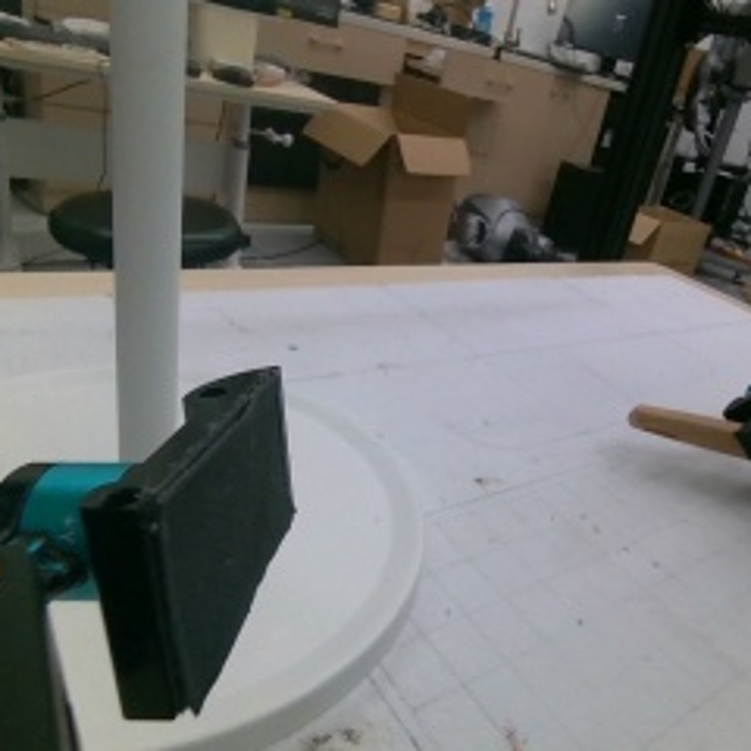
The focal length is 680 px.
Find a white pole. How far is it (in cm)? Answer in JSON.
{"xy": [142, 173], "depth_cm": 19.0}
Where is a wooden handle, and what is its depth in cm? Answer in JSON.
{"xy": [702, 430], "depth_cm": 37.2}
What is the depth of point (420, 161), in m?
2.219
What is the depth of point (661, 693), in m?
0.238
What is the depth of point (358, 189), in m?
2.419
